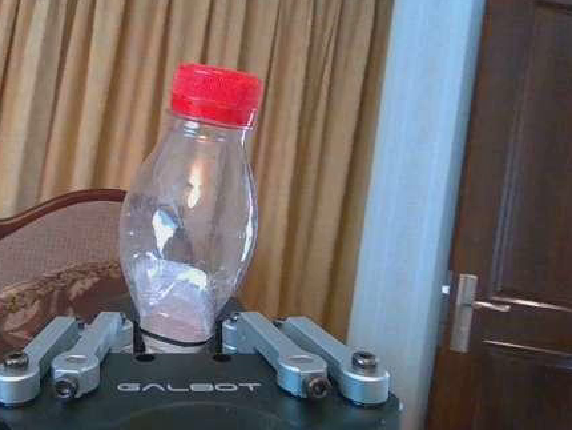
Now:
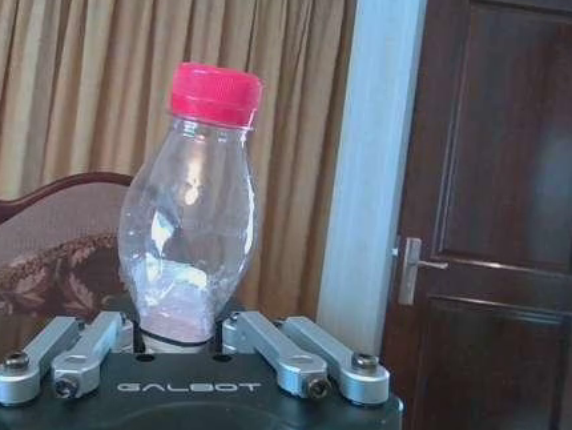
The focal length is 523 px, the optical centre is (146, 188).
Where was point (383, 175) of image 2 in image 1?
[429, 199]
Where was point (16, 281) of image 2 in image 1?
[5, 316]
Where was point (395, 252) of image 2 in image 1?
[446, 290]
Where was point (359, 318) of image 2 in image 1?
[399, 364]
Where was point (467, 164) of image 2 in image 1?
[531, 189]
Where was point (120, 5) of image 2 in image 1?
[131, 6]
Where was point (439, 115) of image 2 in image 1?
[498, 132]
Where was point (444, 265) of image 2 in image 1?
[505, 307]
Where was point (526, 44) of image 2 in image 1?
out of view
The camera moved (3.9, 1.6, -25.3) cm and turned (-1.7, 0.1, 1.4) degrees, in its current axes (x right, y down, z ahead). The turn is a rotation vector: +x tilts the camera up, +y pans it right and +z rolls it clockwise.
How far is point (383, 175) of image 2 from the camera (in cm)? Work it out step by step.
In image 1: (429, 199)
Lens distortion: small
Corrected for the turn = (429, 199) rotated by (1.7, -0.1, -1.4) degrees = (428, 177)
Parallax in x = 428 − 383 = 45 px
Pixels from centre = 428 − 146 = 282 px
Depth = (focal length × move right − pixels from centre × move ahead) / parallax = (523 × 3.9 − 282 × (-25.3)) / 45 = (2039.7 − (-7134.6)) / 45 = 9174.3 / 45 = 203.9 cm
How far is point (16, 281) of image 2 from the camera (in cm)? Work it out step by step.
In image 1: (5, 316)
Lens distortion: small
Corrected for the turn = (5, 316) rotated by (1.7, -0.1, -1.4) degrees = (8, 303)
Parallax in y = 303 − 281 = 22 px
Pixels from centre = 303 − 188 = 115 px
Depth = (focal length × move down − pixels from centre × move ahead) / parallax = (523 × 1.6 − 115 × (-25.3)) / 22 = (836.8 − (-2909.5)) / 22 = 3746.3 / 22 = 170.3 cm
